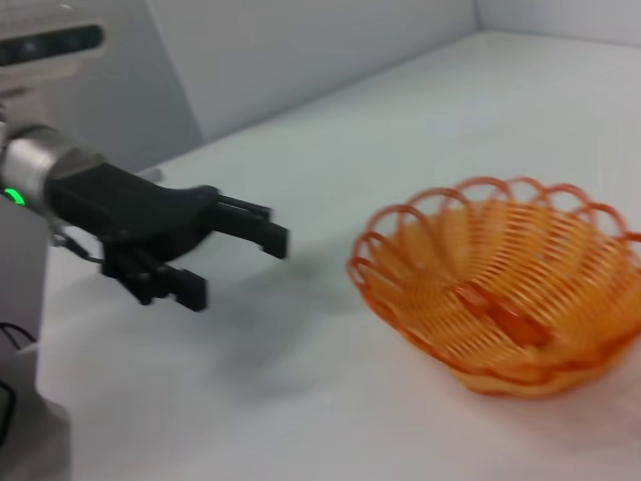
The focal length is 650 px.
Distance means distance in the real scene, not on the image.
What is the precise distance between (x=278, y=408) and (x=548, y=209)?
17.8 centimetres

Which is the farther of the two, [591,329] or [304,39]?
[304,39]

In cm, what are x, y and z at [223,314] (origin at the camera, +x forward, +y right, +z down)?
(44.1, -6.6, 5.0)

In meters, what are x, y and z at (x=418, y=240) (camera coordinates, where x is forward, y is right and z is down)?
(0.388, 0.059, 0.000)

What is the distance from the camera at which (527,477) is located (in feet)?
0.837

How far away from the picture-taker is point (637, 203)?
0.396 meters

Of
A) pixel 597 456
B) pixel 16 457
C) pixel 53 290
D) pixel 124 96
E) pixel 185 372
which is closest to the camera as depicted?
pixel 597 456

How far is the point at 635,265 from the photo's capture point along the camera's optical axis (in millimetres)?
290

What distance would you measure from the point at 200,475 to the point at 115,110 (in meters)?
0.929

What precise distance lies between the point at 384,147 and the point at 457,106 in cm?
9.6

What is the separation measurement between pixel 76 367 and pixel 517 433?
298mm

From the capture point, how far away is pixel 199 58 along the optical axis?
0.802 meters

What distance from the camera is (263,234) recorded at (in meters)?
0.396

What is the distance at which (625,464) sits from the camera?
0.246m

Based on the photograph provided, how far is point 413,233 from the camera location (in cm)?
38.9

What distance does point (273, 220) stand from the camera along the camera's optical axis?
1.811 ft

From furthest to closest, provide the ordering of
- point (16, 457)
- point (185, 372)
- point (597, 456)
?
point (16, 457) → point (185, 372) → point (597, 456)

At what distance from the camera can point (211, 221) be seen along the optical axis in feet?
1.256

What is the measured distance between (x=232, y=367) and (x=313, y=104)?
519mm

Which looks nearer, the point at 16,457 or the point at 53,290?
the point at 53,290

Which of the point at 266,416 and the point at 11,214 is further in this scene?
the point at 11,214

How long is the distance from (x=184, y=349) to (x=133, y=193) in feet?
0.353

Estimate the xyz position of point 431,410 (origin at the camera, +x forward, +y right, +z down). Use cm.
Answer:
(30.2, 5.2, 7.9)
